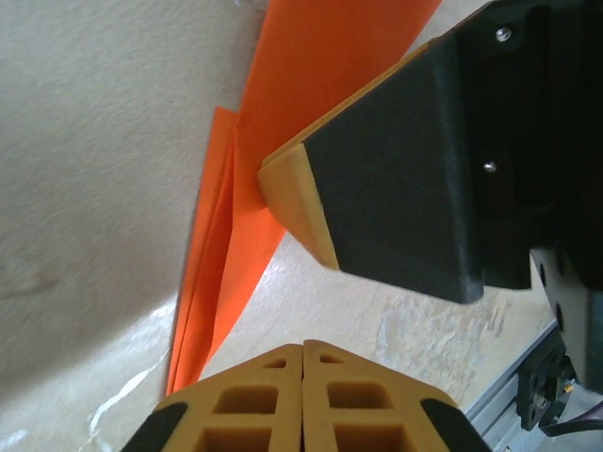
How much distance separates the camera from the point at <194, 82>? Close to 0.106 meters.
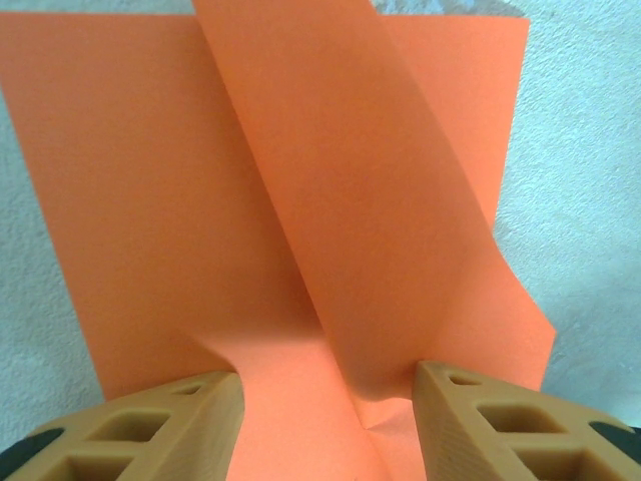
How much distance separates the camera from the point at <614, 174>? Close to 0.114 meters.
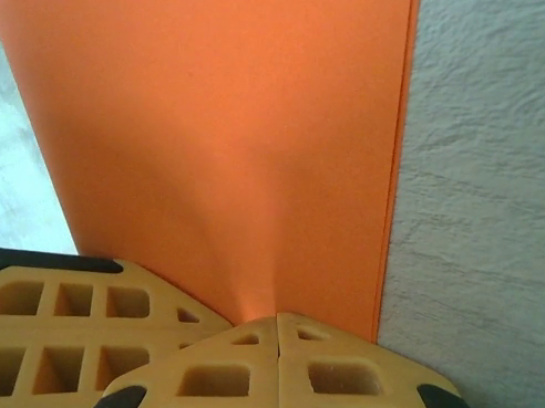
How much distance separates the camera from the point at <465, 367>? Close to 0.063 meters.
